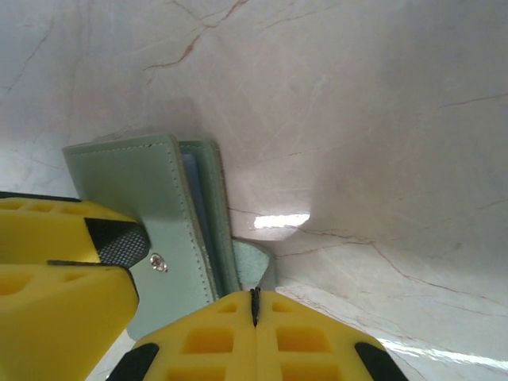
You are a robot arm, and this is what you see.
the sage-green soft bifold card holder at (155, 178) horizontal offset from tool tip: Left: 3.6 cm
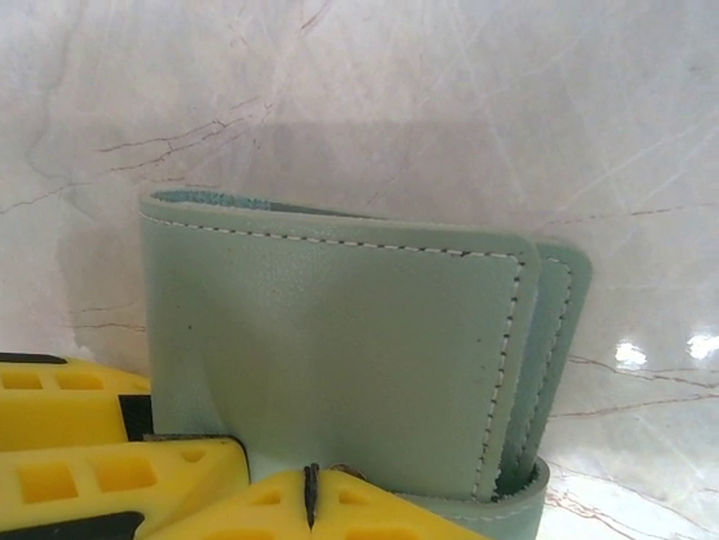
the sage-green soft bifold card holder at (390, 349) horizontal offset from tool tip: Right: 1.3 cm
